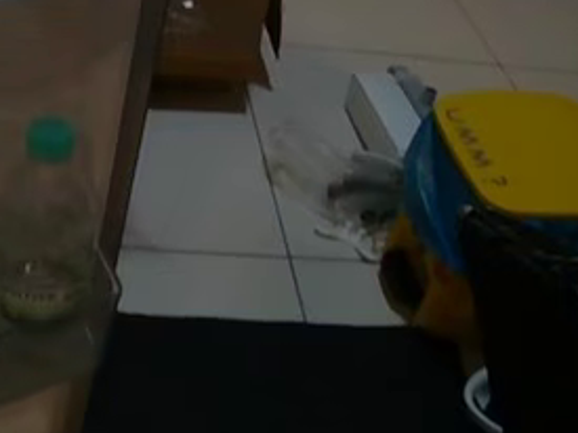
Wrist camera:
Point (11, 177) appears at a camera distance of 485 millimetres.
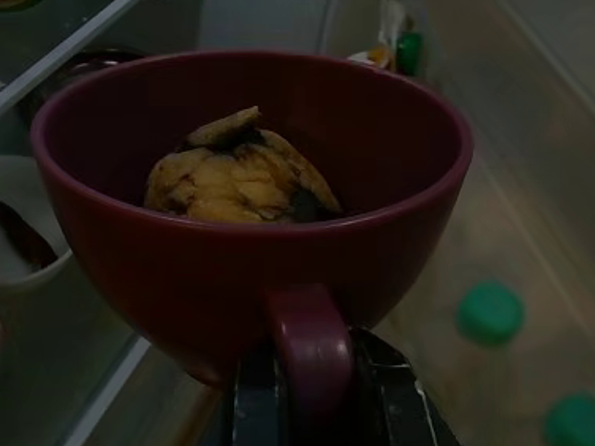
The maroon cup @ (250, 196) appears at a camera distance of 145 millimetres.
